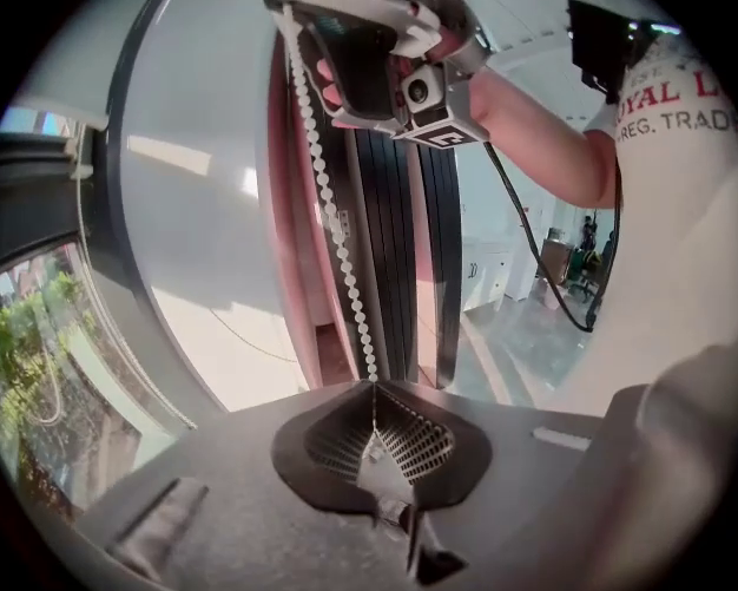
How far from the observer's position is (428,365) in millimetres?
820

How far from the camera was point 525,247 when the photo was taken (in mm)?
1592

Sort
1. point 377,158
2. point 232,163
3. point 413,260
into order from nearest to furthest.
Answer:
1. point 232,163
2. point 377,158
3. point 413,260

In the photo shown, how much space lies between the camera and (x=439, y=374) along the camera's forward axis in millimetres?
816

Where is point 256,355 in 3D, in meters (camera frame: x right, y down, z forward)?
(-0.222, 0.119, 0.308)

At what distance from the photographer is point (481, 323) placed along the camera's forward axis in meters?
1.53

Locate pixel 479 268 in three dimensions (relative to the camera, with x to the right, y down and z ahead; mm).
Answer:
(901, -222, 1314)

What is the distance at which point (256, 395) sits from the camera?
0.35m

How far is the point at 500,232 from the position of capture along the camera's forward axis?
5.451 ft

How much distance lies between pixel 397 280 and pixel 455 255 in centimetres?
22.4

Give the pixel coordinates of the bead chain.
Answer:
(333,223)

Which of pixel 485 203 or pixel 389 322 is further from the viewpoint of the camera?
pixel 485 203

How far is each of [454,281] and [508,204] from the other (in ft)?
6.17

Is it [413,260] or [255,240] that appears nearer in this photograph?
[255,240]

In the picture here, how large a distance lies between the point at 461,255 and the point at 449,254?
0.06m

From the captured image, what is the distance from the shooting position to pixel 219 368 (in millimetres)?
291

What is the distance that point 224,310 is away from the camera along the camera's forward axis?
252 mm

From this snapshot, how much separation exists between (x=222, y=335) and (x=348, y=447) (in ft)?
1.06
